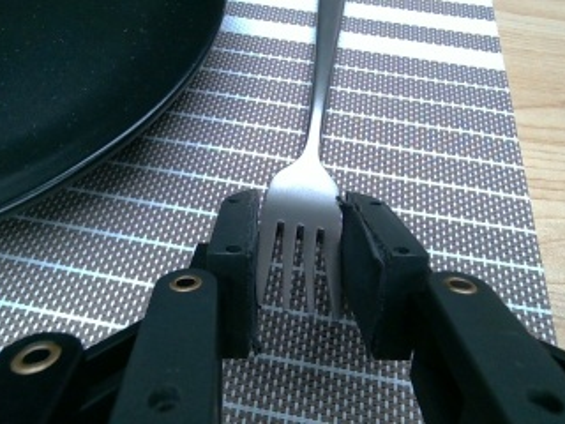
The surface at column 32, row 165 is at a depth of 10.3cm.
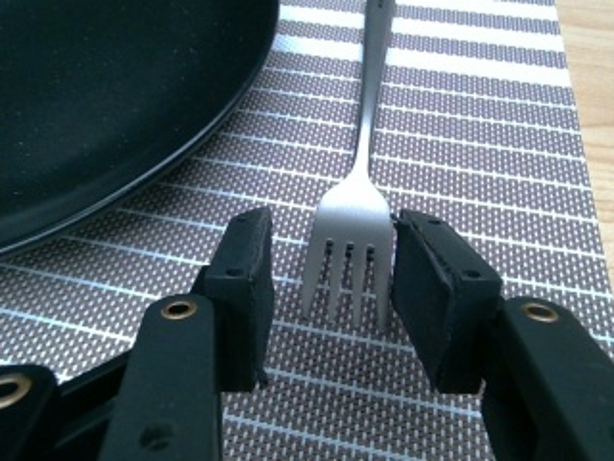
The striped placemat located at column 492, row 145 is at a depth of 14.6cm.
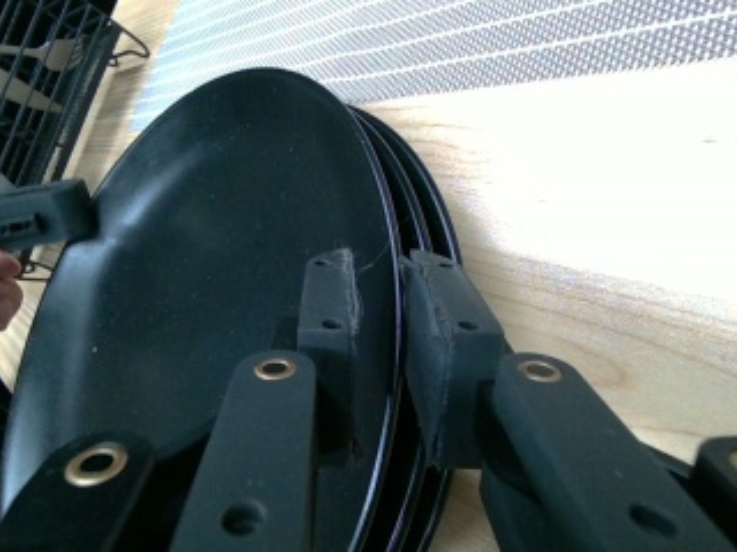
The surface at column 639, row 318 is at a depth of 12.5cm.
